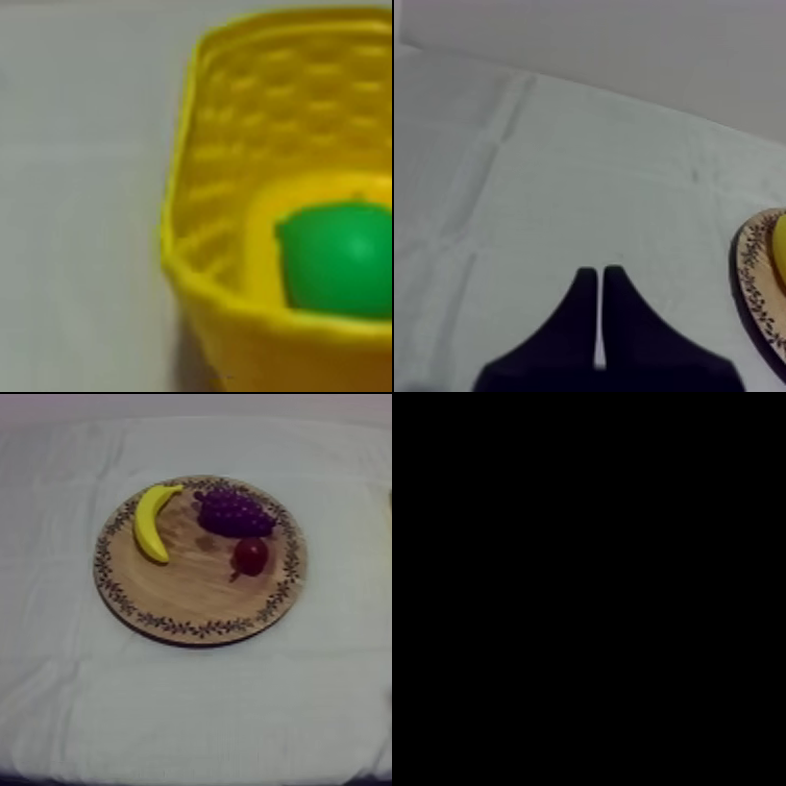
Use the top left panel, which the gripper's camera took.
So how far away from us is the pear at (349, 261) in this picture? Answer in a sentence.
The pear at (349, 261) sits 36.1 cm from the camera.
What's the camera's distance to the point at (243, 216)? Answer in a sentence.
Measured from the camera, the point at (243, 216) is 45.4 cm away.
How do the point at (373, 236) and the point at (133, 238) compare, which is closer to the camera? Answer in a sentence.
Comparing the point at (373, 236) and the point at (133, 238), the smaller distance from the camera belongs to the point at (373, 236).
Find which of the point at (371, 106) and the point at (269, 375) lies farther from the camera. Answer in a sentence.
Between the point at (371, 106) and the point at (269, 375), the one lying at greater depth is the point at (371, 106).
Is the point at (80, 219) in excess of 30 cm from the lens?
Yes
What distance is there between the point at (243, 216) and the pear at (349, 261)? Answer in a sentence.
The point at (243, 216) and the pear at (349, 261) are 10.3 cm apart.
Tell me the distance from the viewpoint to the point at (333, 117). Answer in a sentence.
In this image, the depth of the point at (333, 117) is roughly 46.6 cm.
